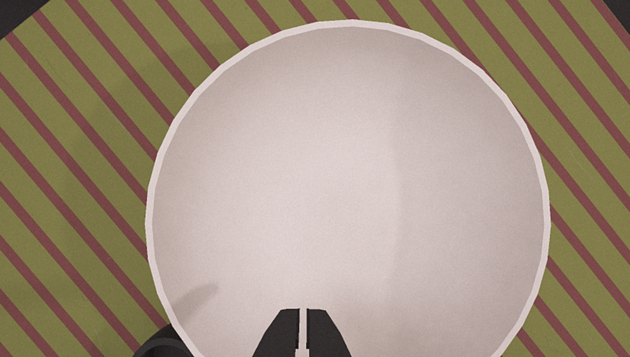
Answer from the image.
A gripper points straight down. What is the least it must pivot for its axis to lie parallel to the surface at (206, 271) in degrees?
37
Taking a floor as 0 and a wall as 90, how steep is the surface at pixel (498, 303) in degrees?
67
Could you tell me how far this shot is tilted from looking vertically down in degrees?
2
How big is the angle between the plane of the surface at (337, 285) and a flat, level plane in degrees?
9
